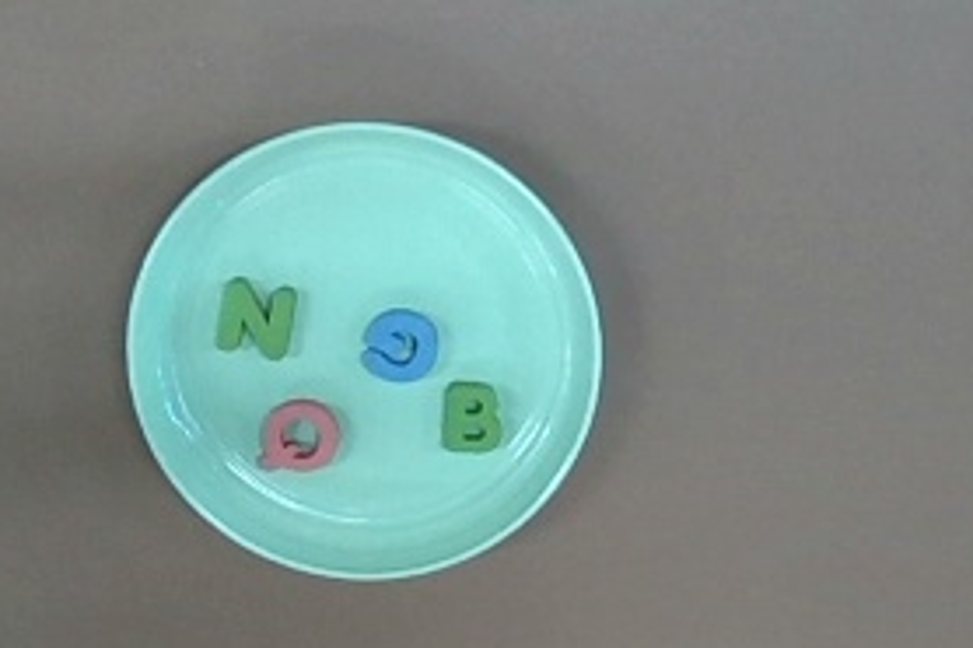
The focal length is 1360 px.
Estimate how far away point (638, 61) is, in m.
0.56
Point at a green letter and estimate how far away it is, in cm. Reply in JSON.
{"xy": [243, 320], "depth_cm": 58.0}
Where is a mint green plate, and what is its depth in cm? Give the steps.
Location: (446, 429)
Endpoints: (127, 350), (600, 350)
Size in the image = 600 - 127 = 473 px
Real size ≈ 19.8 cm
Depth = focal length · real size / size in the image = 1360 · 19.8 / 473 = 56.9 cm
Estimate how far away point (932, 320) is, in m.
0.59
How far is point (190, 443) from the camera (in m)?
0.58
